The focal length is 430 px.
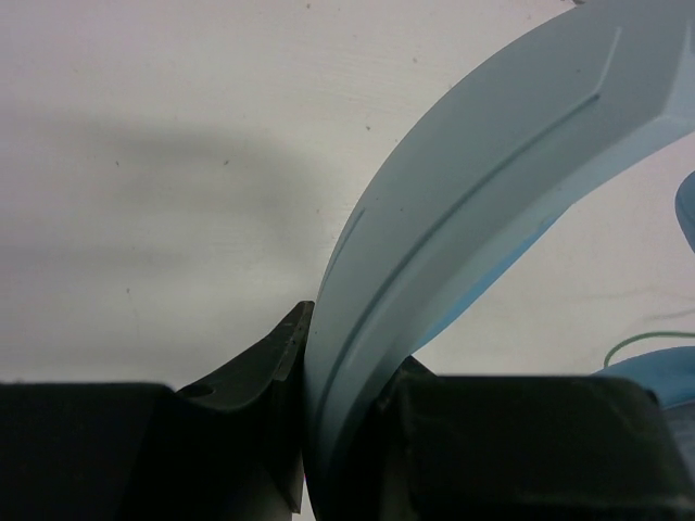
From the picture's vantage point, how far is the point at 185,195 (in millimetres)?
322

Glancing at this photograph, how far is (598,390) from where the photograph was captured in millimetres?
33

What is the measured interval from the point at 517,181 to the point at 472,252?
1.3cm

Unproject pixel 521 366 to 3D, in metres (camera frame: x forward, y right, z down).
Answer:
(0.465, 0.195, 0.117)

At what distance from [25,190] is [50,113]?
2.17 inches

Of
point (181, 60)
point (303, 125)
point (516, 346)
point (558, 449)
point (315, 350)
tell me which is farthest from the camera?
point (516, 346)

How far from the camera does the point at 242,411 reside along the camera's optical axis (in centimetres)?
5.2

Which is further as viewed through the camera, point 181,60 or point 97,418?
point 181,60

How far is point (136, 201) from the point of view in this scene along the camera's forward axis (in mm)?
310

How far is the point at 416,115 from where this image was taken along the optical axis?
393mm

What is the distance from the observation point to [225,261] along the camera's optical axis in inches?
13.28

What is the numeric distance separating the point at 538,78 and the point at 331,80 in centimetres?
31.4

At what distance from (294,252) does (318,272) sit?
0.092 ft

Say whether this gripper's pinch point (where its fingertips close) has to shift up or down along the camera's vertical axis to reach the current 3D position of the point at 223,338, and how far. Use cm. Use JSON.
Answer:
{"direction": "down", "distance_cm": 4.5}

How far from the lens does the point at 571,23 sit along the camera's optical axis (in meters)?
0.078

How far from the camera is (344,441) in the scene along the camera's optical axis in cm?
8.4

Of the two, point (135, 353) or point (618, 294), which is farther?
point (618, 294)

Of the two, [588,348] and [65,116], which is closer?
[65,116]

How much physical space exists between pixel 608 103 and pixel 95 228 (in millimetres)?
325

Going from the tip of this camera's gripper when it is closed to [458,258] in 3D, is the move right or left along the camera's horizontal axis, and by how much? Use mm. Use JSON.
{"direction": "right", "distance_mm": 24}

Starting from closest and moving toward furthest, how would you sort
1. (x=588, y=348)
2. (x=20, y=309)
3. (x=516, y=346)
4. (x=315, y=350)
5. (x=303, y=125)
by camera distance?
(x=315, y=350) → (x=20, y=309) → (x=303, y=125) → (x=516, y=346) → (x=588, y=348)

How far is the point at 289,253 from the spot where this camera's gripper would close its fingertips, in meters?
0.213

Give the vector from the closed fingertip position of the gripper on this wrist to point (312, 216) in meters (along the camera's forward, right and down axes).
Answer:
(0.212, -0.024, -0.055)

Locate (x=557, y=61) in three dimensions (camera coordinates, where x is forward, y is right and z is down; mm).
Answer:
(73, 37, -35)

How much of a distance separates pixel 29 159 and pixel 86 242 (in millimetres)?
65

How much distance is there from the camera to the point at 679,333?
0.571 m

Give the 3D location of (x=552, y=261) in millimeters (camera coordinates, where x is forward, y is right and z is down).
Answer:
(472, 232, -1)
